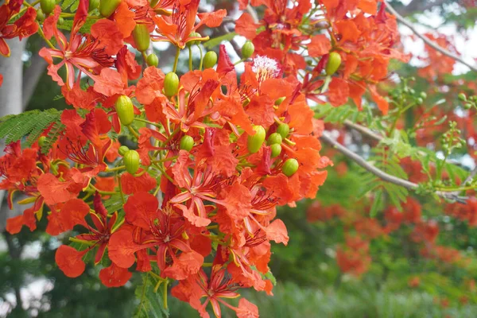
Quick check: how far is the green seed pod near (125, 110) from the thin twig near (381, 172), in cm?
The distance is about 40.3 centimetres.
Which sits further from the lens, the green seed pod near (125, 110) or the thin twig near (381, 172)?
The farther one is the thin twig.
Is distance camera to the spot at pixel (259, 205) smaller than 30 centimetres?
no
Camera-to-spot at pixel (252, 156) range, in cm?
The camera is 61.1 centimetres from the spot at pixel (252, 156).
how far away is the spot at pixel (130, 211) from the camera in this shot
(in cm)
Approximately 59.3 centimetres.
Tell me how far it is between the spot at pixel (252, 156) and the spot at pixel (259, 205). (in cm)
That's roughly 4.3 centimetres.
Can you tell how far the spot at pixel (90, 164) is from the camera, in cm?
I'd say 61.8 centimetres.
